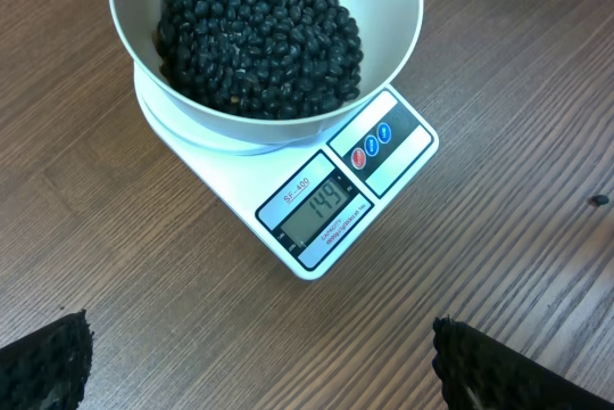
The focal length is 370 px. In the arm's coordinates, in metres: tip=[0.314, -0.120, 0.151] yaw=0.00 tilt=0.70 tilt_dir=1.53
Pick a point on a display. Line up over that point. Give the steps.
Display: at (328, 201)
Spot straight below the gripper: (260, 313)
Offset right in the picture ≈ 0.045 m
Offset up in the picture ≈ 0.077 m
Picture right, in the arm's axes = (cos(yaw), sin(yaw)) = (cos(0.00), sin(0.00)) = (1.000, 0.000)
Picture up, in the arm's axes = (-sin(yaw), cos(yaw)) = (0.000, 1.000)
Move = offset right · picture right + offset up · picture up = 0.045 · (1.000, 0.000) + 0.077 · (0.000, 1.000) = (0.045, 0.077) m
New position = tip + move = (0.314, -0.120) + (0.045, 0.077) = (0.359, -0.043) m
Length of the move = √(0.045² + 0.077²) = 0.089 m
Lined up before the move (within 0.02 m)? 0.089 ≥ 0.02, so no
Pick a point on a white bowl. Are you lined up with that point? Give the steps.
White bowl: at (388, 17)
Spot straight below the gripper: (260, 313)
Offset right in the picture ≈ 0.074 m
Offset up in the picture ≈ 0.179 m
Picture right, in the arm's axes = (cos(yaw), sin(yaw)) = (cos(0.00), sin(0.00)) = (1.000, 0.000)
Picture up, in the arm's axes = (-sin(yaw), cos(yaw)) = (0.000, 1.000)
Move = offset right · picture right + offset up · picture up = 0.074 · (1.000, 0.000) + 0.179 · (0.000, 1.000) = (0.074, 0.179) m
New position = tip + move = (0.314, -0.120) + (0.074, 0.179) = (0.388, 0.059) m
Length of the move = √(0.074² + 0.179²) = 0.194 m
Lined up (within 0.02 m)? 0.194 ≥ 0.02, so no
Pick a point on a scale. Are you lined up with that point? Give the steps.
Scale: at (309, 188)
Spot straight below the gripper: (260, 313)
Offset right in the picture ≈ 0.032 m
Offset up in the picture ≈ 0.085 m
Picture right, in the arm's axes = (cos(yaw), sin(yaw)) = (cos(0.00), sin(0.00)) = (1.000, 0.000)
Picture up, in the arm's axes = (-sin(yaw), cos(yaw)) = (0.000, 1.000)
Move = offset right · picture right + offset up · picture up = 0.032 · (1.000, 0.000) + 0.085 · (0.000, 1.000) = (0.032, 0.085) m
New position = tip + move = (0.314, -0.120) + (0.032, 0.085) = (0.346, -0.035) m
Length of the move = √(0.032² + 0.085²) = 0.091 m
Lined up (within 0.02 m)? 0.091 ≥ 0.02, so no
